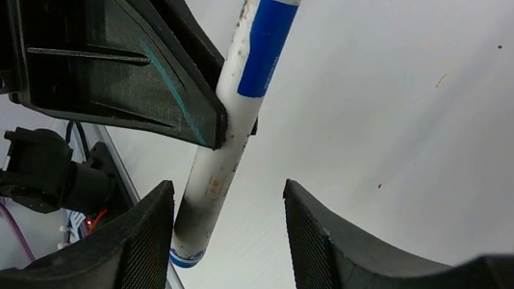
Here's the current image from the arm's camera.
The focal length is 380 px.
Give an estimate of the overall length of the blue label at <275, 16>. Use centimeters. -> about 2.8 centimetres
